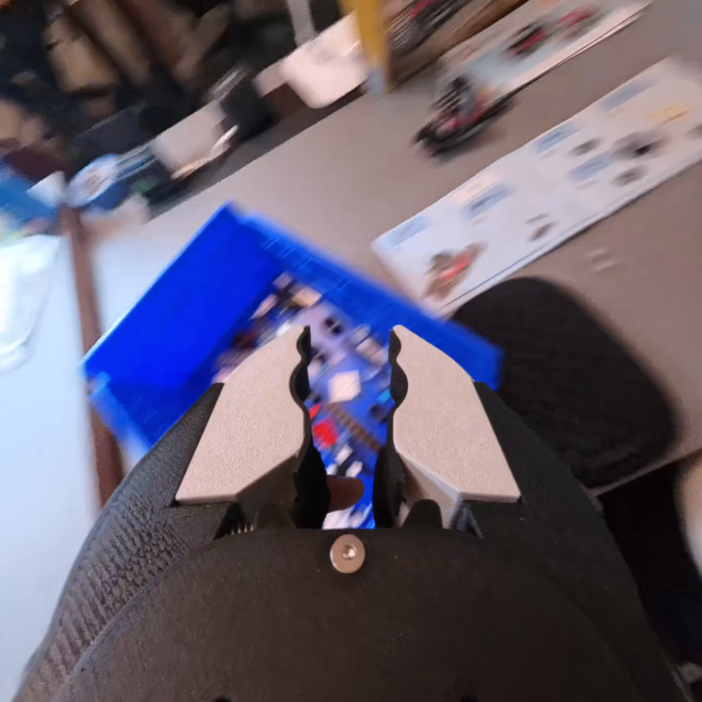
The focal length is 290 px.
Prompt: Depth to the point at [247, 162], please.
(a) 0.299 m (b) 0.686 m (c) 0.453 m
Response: c

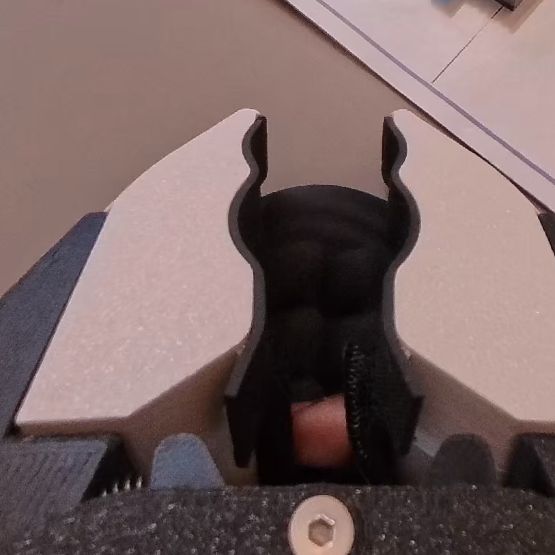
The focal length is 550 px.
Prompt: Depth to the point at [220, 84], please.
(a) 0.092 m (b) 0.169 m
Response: b

